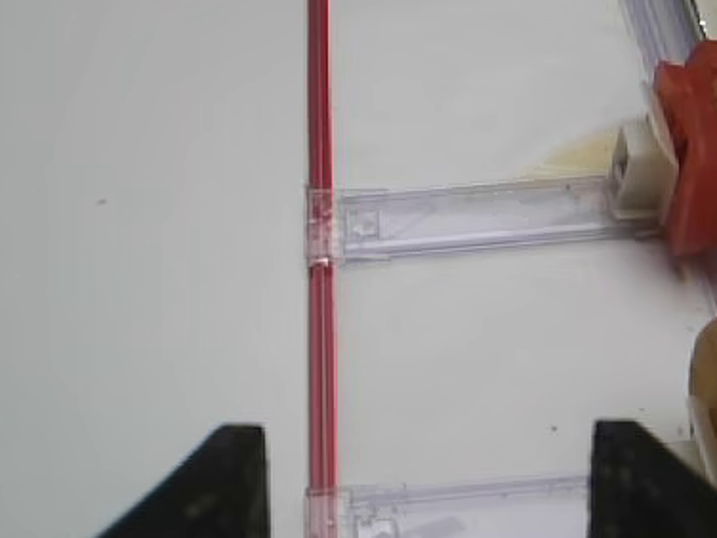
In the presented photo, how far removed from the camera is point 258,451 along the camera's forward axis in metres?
0.114

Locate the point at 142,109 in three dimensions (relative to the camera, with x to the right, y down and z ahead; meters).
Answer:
(-0.105, -0.078, 0.467)

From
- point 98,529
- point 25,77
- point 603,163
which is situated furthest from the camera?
point 25,77

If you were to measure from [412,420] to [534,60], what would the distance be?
0.202 meters

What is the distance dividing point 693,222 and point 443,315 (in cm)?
10.6

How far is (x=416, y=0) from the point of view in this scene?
0.491 metres

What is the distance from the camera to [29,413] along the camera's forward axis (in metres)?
0.380

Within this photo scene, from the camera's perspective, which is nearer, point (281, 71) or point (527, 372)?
point (527, 372)

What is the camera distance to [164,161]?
447 mm

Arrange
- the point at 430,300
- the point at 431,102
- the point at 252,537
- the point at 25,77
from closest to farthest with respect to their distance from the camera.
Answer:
the point at 252,537 → the point at 430,300 → the point at 431,102 → the point at 25,77

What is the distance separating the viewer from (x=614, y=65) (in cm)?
45.2

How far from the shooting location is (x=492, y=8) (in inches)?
19.01

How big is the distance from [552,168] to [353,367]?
132mm

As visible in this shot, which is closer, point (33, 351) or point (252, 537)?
point (252, 537)

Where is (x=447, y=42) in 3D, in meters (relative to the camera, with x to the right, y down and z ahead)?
(0.045, -0.115, 0.472)

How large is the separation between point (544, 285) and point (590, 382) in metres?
0.048

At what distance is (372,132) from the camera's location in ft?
1.456

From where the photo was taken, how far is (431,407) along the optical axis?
36.2 centimetres

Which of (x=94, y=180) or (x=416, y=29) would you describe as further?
(x=416, y=29)

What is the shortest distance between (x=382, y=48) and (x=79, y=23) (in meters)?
0.163

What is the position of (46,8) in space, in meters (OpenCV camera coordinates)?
(-0.166, -0.139, 0.517)

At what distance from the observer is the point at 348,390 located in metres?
0.370

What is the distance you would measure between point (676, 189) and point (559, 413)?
99 mm
